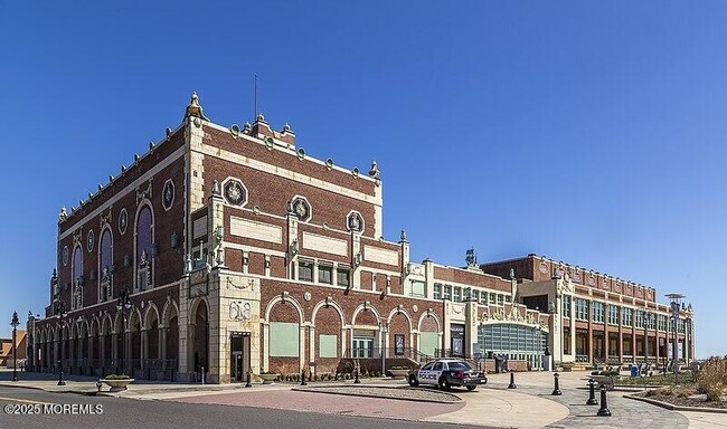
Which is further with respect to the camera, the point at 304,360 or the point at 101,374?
the point at 101,374

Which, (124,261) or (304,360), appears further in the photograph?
(124,261)

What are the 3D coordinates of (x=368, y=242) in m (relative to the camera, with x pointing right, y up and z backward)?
(0.44, -2.52, -61.56)

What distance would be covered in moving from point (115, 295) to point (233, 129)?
70.2 ft

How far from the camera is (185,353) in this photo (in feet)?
152

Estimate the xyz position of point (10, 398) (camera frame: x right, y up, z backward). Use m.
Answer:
(-16.29, -8.49, -32.22)

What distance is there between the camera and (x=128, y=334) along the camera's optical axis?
58.3 m

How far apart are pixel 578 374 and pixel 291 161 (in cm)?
3132

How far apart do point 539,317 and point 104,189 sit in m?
47.5

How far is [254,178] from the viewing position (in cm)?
5606

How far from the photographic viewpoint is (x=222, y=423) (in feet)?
66.1

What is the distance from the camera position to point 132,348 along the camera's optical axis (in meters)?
57.8

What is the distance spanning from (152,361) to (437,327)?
24430 mm

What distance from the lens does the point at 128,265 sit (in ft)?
205

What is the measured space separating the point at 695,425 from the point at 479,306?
46.8 meters

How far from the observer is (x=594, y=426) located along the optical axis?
19953 mm

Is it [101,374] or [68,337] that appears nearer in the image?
[101,374]

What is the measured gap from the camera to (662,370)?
6197 cm

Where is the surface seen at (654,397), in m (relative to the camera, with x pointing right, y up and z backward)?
(11.87, -7.45, -28.44)

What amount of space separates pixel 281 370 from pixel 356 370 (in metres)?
5.61

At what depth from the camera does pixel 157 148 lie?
58031 mm

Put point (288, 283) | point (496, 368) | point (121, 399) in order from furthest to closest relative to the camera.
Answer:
point (496, 368) > point (288, 283) > point (121, 399)

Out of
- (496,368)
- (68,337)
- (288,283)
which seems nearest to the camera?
(288,283)
